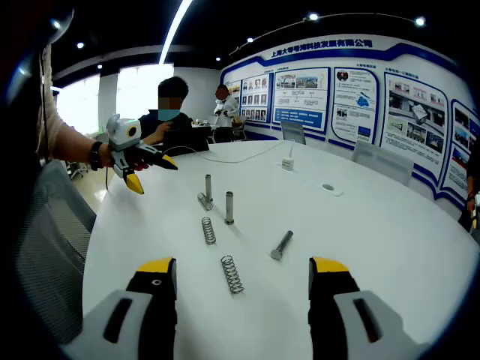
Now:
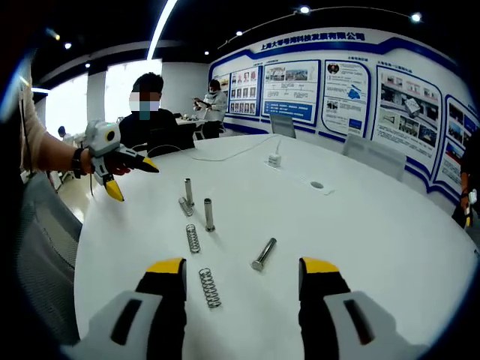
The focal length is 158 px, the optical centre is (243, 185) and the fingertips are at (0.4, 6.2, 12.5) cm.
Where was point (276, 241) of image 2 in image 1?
[292, 234]
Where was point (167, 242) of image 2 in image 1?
[182, 236]
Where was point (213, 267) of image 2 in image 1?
[232, 256]
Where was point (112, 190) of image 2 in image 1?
[132, 183]
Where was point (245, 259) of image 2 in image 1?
[264, 249]
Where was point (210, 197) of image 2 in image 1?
[231, 191]
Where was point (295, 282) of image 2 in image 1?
[306, 281]
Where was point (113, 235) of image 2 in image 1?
[128, 227]
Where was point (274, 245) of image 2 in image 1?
[291, 237]
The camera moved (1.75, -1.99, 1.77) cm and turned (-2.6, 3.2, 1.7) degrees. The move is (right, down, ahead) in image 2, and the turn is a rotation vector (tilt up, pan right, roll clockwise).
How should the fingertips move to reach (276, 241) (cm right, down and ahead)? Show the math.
In image 1: (292, 234)
Lens distortion: small
Corrected for the turn = (292, 234) rotated by (2.6, -3.2, -1.7) degrees = (283, 224)
Parallax in y = 224 - 241 = -17 px
Pixels from centre = 224 - 185 = 39 px
Depth = (focal length · move down - pixels from centre · move ahead) / parallax = (158 · (-1.99) - 39 · 1.77) / (-17) = (-314.42 - 69.03) / (-17) = -383.45 / (-17) = 22.6 cm
Right of the camera ≈ 5.0 cm
Down from the camera ≈ 8.5 cm
Offset = (right, down, depth) - fingertips = (5.0, 8.5, 22.6) - (0.4, 6.2, 12.5) = (4.6, 2.3, 10.1) cm
Would the fingertips close on that exact spot? no
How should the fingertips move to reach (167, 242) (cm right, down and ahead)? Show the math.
In image 1: (182, 236)
Lens distortion: too large to triangulate
Estimated depth ≈ 21.6 cm
Right of the camera ≈ -11.9 cm
Down from the camera ≈ 9.0 cm
Offset = (right, down, depth) - fingertips = (-11.9, 9.0, 21.6) - (0.4, 6.2, 12.5) = (-12.3, 2.8, 9.1) cm
Would the fingertips close on that exact spot? no
